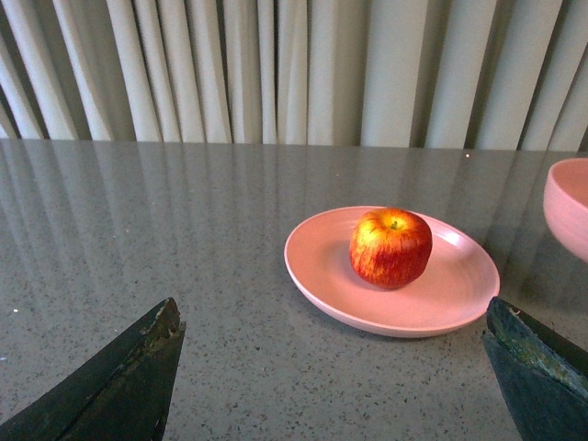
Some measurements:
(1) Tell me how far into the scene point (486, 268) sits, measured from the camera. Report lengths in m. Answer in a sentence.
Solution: In this image, the depth of point (486, 268) is roughly 0.337 m.
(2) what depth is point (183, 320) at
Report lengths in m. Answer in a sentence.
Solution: The z-distance from the camera to point (183, 320) is 0.302 m.
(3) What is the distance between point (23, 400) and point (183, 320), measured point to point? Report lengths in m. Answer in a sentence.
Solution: The distance separating point (23, 400) and point (183, 320) is roughly 0.113 m.
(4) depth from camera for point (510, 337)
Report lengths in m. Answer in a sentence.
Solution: Looking through the camera, point (510, 337) is about 0.087 m away.
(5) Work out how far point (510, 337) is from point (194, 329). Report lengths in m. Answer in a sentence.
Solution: Taking depth into account, point (510, 337) and point (194, 329) are 0.253 m apart.
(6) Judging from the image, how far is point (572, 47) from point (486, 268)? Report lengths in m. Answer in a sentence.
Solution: Taking depth into account, point (572, 47) and point (486, 268) are 0.527 m apart.
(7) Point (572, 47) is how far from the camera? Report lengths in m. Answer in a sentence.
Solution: Relative to the camera, point (572, 47) sits at a depth of 0.614 m.
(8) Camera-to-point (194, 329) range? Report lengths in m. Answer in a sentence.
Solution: Relative to the camera, point (194, 329) sits at a depth of 0.295 m.
